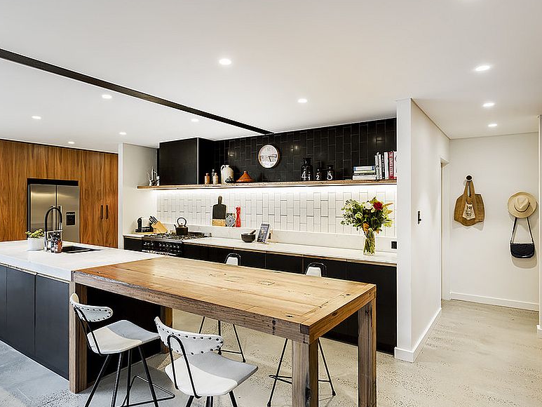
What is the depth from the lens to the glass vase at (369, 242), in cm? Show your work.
Edge pixels: (369, 230), (369, 255)
True span across the line of sight ~ 26.5 cm
Span in the image = 255 - 230 = 25 px
Focal length ~ 390 px
Depth = focal length * true span / span in the image = 390 * 26.5 / 25 = 413.4 cm
